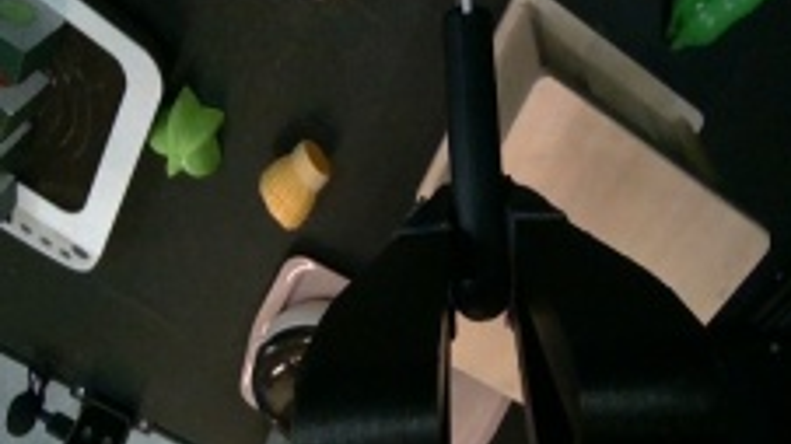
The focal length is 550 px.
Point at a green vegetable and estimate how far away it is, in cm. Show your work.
Pixel: (183, 131)
Opposite edges: (156, 130), (215, 135)
Apparent size = √((215 - 156)² + (135 - 130)²) = 59 px
Physical size ≈ 3.8 cm
Distance from the camera = focal length × physical size / apparent size = 550 × 3.8 / 59 = 35.4 cm
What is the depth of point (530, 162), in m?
0.274
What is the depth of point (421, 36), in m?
0.365
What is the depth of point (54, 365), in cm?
50.2
